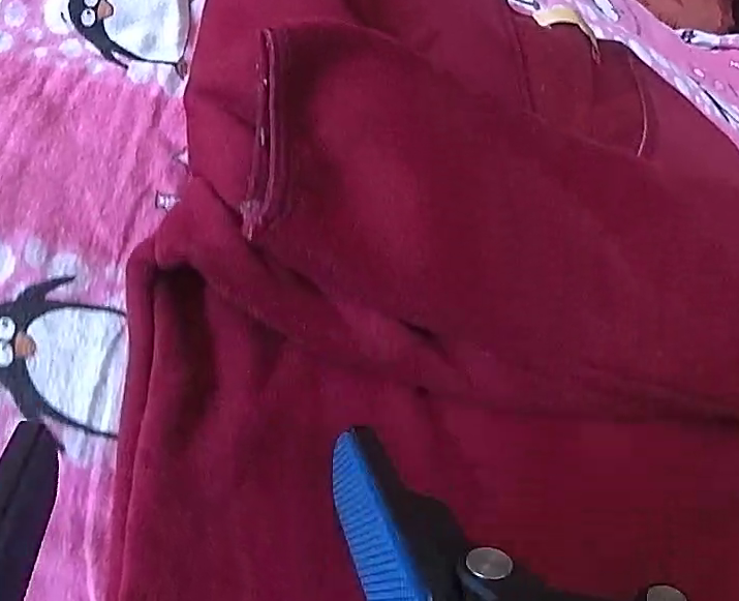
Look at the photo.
How far into the scene is the spot at pixel column 478, row 313, counting from the camera? Approximately 21.4 cm
Kindly provide the distance between the spot at pixel column 233, row 322 and the spot at pixel column 10, row 170. Approximately 8.7 cm
The spot at pixel column 462, row 400 and the spot at pixel column 478, row 313: distance? Approximately 3.0 cm
is the spot at pixel column 231, row 204 nearer to camera compared to the spot at pixel column 462, row 400 Yep
Give the depth of the spot at pixel column 402, row 403 relative to the camera. Approximately 20.6 cm
